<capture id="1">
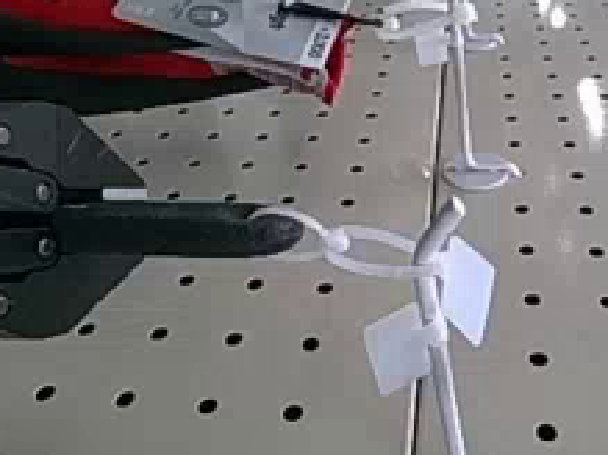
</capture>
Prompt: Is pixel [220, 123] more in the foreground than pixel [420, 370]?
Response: no

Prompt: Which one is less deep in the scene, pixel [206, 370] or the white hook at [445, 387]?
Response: the white hook at [445, 387]

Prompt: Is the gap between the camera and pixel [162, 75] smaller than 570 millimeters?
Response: yes

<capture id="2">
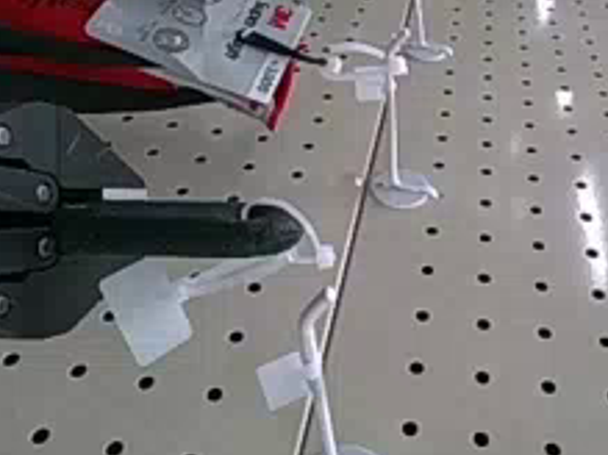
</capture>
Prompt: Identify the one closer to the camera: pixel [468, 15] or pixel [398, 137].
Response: I'd say pixel [398, 137].

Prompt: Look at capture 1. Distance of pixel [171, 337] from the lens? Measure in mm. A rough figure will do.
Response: That's 234 millimeters.

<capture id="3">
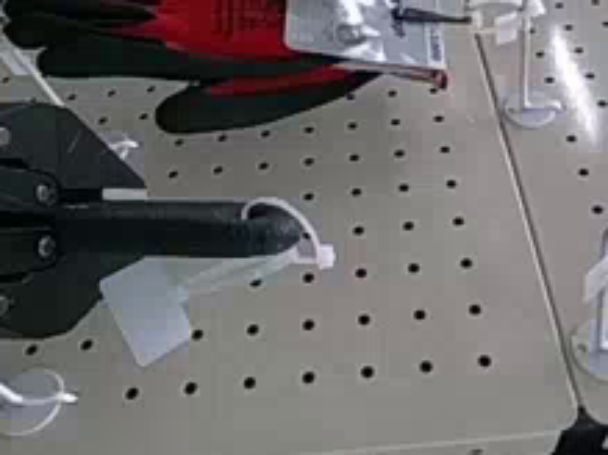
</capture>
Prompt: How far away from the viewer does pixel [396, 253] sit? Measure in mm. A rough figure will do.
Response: Its depth is about 335 millimeters.

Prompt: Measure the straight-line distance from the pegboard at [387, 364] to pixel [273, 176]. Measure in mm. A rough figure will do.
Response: It's about 146 millimeters.

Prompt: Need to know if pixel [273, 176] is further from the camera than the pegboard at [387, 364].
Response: yes

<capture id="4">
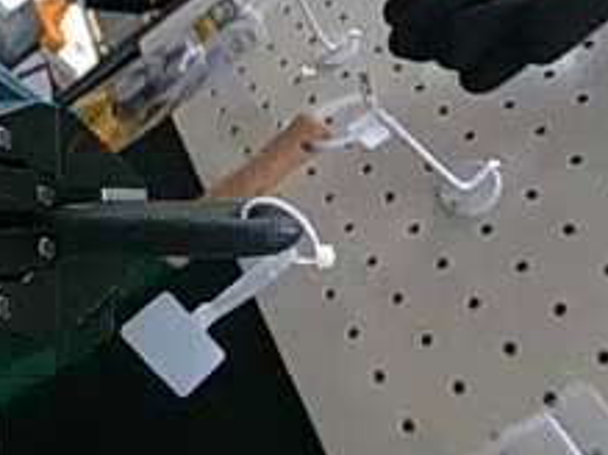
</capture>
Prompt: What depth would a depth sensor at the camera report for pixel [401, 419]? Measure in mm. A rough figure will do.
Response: Roughly 277 millimeters.

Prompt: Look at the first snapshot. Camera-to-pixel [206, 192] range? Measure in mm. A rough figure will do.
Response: The depth is 308 millimeters.

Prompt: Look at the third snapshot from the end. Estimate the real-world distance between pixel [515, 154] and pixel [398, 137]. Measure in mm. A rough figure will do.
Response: The distance is about 75 millimeters.

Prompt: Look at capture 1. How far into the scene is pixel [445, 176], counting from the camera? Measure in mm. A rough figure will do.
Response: The depth is 291 millimeters.

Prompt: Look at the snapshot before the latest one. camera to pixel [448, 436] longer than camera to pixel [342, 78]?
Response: no

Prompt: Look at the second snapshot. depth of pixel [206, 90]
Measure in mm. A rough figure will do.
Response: 286 millimeters or so.

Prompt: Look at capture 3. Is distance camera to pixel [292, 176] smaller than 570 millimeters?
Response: yes

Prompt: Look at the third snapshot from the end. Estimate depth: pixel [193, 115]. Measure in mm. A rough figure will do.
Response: It's 397 millimeters away.

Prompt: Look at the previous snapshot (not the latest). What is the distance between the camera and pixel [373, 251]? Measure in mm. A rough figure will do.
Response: Estimated at 338 millimeters.

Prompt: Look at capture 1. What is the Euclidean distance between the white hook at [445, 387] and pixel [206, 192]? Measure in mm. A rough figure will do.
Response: It's about 198 millimeters.

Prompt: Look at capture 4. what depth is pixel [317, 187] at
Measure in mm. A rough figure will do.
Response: 380 millimeters from the camera.

